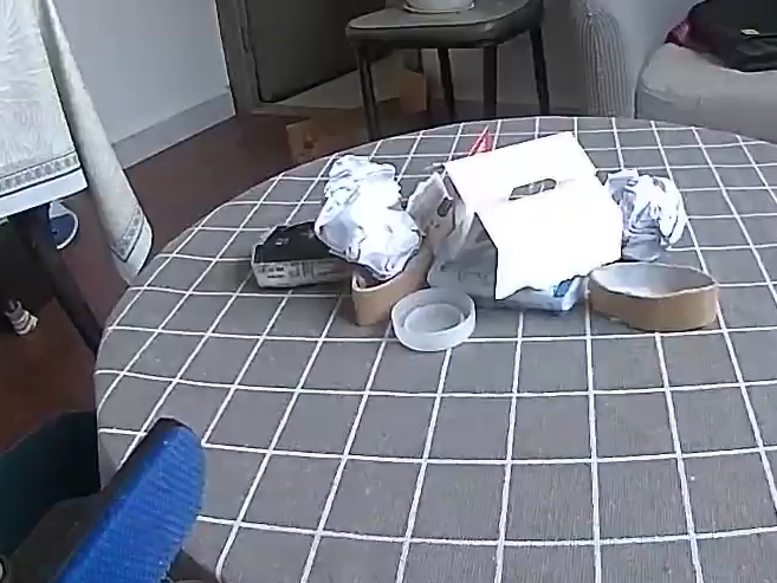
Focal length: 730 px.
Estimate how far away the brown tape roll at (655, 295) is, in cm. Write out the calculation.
True span ≈ 6.2 cm
Edge pixels: (587, 295), (717, 299)
Span in pixels = √((717 − 587)² + (299 − 295)²) = 130 px
Depth = focal length × true span / span in pixels = 730 × 6.2 / 130 = 34.8 cm
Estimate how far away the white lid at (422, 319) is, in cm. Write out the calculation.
True span ≈ 4.2 cm
Edge pixels: (390, 319), (476, 319)
Span in pixels = 476 − 390 = 86 px
Depth = focal length × true span / span in pixels = 730 × 4.2 / 86 = 35.7 cm
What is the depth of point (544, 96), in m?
1.937
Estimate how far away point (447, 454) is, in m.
0.270
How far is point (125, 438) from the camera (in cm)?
28.1
